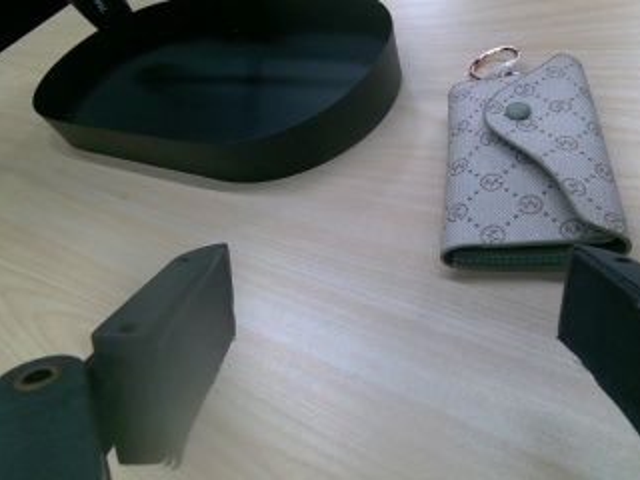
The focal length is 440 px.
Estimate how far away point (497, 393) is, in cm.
14.6
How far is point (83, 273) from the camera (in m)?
0.235
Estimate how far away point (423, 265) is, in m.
0.183
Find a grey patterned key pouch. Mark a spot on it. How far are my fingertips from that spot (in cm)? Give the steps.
Where the fingertips would meet: pixel (391, 265), depth ≈ 11.2 cm
Grey patterned key pouch: pixel (533, 197), depth ≈ 16.4 cm
Ahead = object depth − fingertip depth = 16.4 − 11.2 = 5.2 cm
Right of the fingertips ≈ 5.8 cm
Down from the fingertips ≈ -2.3 cm
Straight-line distance = √(ahead² + right² + down²) = √(5.2² + 5.8² + (-2.3)²) = 8.1 cm
